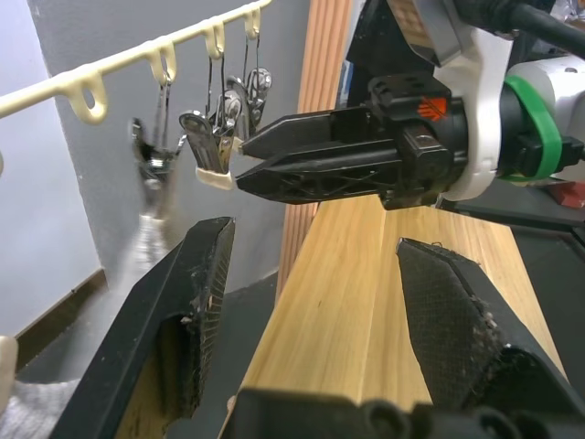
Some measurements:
sensor-to-spot at (337,306) distance (inches): 14.4
the spot at (351,336) depth estimate (inches): 13.2
Distance (the spot at (337,306), the spot at (391,353)) (inches): 2.7
the spot at (384,347) camera distance (inches): 12.8
